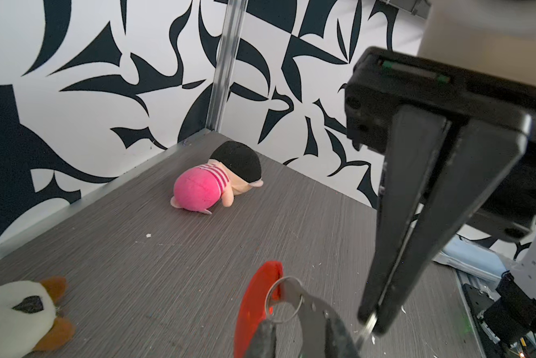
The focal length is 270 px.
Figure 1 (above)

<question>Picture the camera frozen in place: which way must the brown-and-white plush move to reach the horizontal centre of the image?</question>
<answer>right</answer>
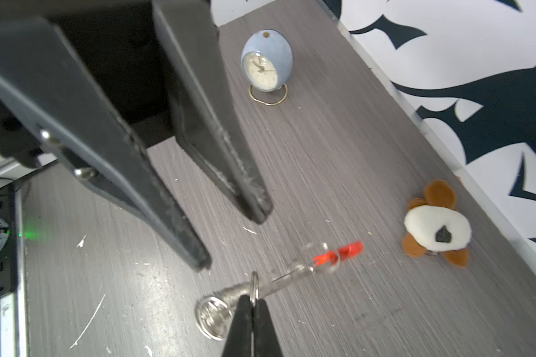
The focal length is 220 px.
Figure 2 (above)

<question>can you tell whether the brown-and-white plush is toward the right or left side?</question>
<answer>right</answer>
